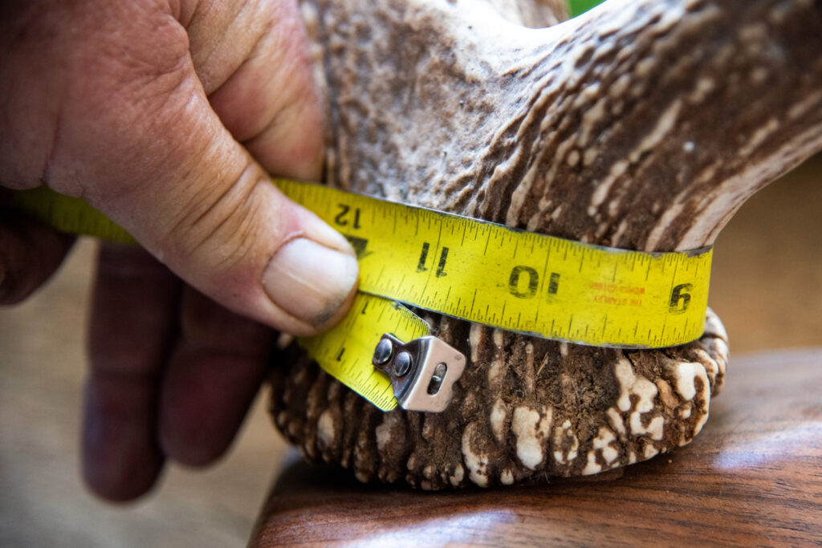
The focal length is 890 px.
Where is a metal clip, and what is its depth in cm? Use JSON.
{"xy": [420, 371], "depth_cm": 22.0}
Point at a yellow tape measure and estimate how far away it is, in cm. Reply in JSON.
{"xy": [466, 278], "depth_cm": 22.8}
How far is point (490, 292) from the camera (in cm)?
22.5
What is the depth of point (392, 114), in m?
0.27
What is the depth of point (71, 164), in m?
0.22
